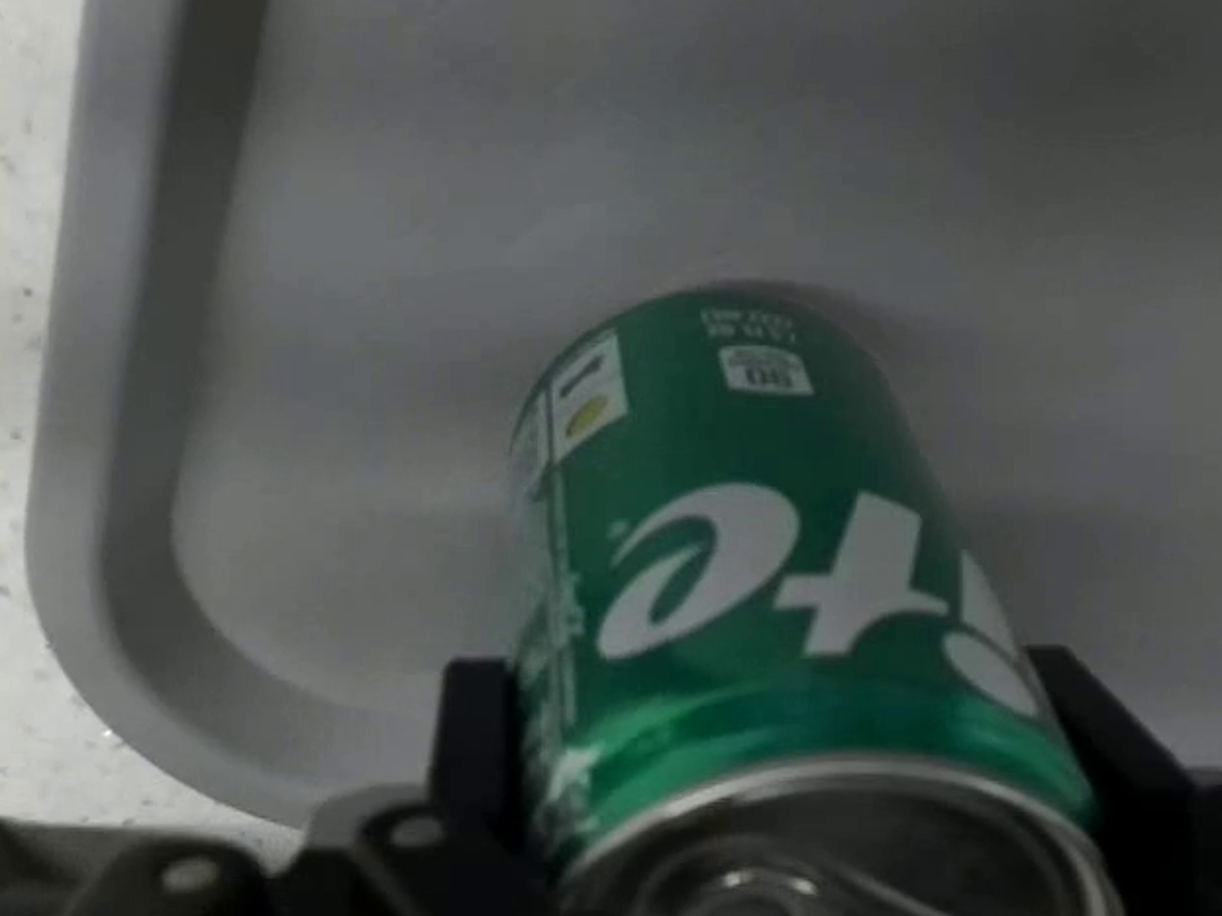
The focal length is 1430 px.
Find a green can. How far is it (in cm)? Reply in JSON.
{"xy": [807, 789], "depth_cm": 12.5}
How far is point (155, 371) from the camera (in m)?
0.21
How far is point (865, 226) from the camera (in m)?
0.20
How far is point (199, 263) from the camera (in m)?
0.20
